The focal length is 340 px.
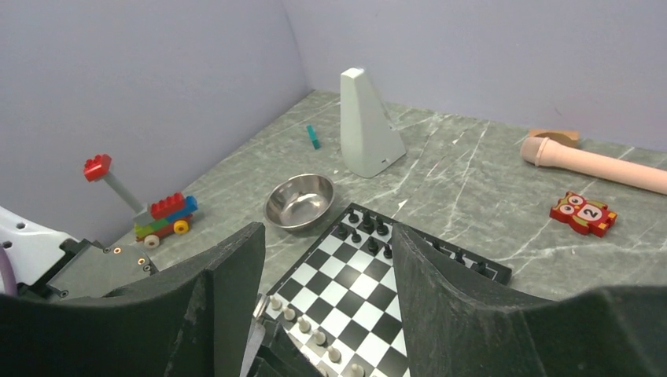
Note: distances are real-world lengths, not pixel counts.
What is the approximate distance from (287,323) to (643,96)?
63.4 centimetres

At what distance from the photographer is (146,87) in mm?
746

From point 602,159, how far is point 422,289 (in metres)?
0.581

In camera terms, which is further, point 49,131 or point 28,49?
point 49,131

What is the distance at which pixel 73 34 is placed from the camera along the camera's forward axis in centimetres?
63.0

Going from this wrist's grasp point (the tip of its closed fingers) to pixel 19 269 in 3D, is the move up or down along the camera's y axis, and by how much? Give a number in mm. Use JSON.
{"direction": "down", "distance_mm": 49}

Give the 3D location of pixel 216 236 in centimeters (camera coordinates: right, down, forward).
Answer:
(-24.4, 9.7, 67.5)

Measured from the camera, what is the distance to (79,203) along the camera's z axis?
71.5 cm

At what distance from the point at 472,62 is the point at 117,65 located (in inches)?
28.23

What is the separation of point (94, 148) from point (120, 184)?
152 millimetres

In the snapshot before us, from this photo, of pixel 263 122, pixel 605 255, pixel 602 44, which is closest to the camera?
pixel 605 255

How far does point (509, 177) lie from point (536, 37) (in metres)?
0.239

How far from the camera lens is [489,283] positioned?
8.2cm

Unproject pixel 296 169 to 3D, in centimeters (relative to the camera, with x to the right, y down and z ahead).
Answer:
(-9.6, -4.0, 76.8)

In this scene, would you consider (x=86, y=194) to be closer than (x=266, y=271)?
No

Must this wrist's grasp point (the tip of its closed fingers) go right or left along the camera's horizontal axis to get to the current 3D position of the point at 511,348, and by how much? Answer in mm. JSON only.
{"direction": "right", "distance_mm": 32}

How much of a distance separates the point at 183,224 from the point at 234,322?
655 millimetres

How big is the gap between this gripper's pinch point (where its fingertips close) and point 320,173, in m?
0.586

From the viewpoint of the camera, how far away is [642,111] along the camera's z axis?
0.531 metres

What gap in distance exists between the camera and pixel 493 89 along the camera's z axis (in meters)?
0.674

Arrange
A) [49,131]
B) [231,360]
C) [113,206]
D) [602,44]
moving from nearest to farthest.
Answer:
[231,360] < [602,44] < [49,131] < [113,206]

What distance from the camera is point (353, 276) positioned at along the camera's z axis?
505mm

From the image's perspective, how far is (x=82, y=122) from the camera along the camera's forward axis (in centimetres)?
68.0

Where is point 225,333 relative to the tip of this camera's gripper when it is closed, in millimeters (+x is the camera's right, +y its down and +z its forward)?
(-28, 24, -50)

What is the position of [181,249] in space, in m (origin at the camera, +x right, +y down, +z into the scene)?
(-0.314, 0.124, 0.674)

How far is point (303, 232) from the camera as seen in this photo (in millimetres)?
622

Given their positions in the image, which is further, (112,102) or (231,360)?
(112,102)
